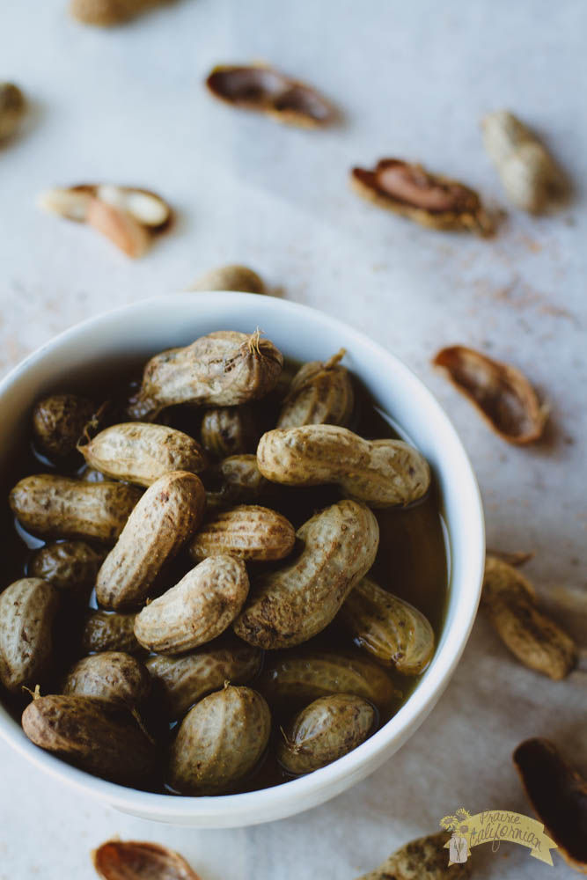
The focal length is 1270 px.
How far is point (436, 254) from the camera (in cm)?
37.8
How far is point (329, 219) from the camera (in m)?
0.382
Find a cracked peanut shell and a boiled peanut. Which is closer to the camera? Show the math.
Cracked peanut shell: at (422, 195), depth ≈ 38.0 cm
Boiled peanut: at (345, 464), depth ≈ 27.2 cm
Compare the depths: 27.2 < 38.0
Closer to the camera: boiled peanut
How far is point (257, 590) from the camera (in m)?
0.263
